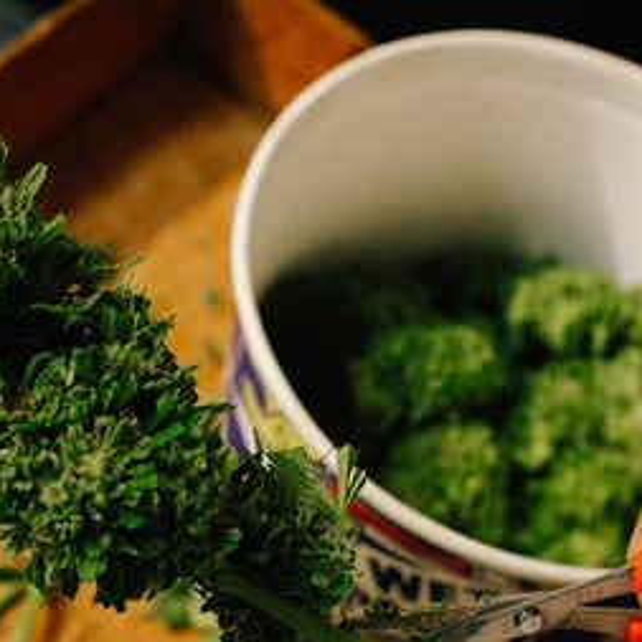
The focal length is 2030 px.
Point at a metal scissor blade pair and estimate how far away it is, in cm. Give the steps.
Position in the image: (493, 620)
Edge pixels: (346, 628), (630, 589)
Apparent span = √((630 − 346)² + (628 − 589)²) = 287 px
Actual span ≈ 6.6 cm
Depth = focal length × actual span ÷ apparent span = 2030 × 6.6 ÷ 287 = 46.7 cm
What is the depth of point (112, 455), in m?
0.40
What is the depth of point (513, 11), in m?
0.76
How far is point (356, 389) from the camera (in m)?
0.56
